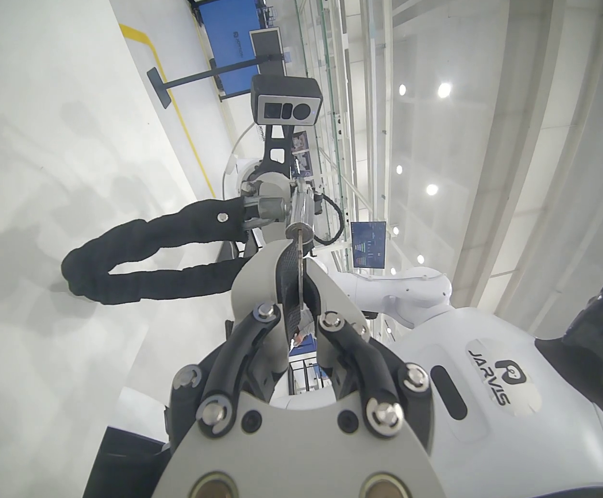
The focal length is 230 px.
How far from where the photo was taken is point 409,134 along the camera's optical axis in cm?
457.2

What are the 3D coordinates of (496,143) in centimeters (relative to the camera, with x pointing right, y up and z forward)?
(318.7, 173.9, 364.9)

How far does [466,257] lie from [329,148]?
392.0 centimetres

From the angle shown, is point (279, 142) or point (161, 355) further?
point (161, 355)

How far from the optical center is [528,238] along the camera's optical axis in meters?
3.828

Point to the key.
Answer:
[300, 249]

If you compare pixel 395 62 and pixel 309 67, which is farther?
pixel 309 67

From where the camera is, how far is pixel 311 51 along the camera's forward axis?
4.639 m

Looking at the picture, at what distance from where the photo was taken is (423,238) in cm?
516.0

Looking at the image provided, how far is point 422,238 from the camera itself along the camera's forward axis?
518.0cm

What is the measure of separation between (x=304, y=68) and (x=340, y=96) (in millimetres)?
958

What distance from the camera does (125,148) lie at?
14.21 inches

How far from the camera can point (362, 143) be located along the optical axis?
5.429 metres

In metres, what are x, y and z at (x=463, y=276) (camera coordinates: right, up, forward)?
(3.383, -0.563, 4.691)

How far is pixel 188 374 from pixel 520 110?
17.450 ft

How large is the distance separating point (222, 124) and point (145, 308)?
433.2 cm

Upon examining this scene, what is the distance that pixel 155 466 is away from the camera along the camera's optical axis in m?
0.606

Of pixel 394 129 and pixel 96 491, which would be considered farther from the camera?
pixel 394 129
